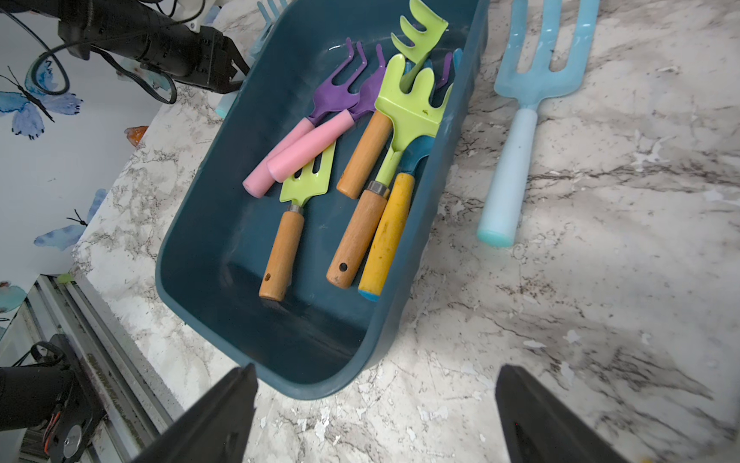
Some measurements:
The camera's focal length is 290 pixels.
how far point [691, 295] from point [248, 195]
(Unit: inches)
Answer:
Roughly 14.6 inches
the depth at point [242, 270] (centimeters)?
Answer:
Roughly 31.5 centimeters
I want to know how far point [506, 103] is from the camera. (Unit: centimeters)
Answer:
Roughly 24.9 centimeters
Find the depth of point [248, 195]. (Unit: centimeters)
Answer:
Roughly 33.4 centimeters
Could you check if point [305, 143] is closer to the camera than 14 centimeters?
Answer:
No
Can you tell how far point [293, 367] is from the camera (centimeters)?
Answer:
Roughly 18.7 centimeters
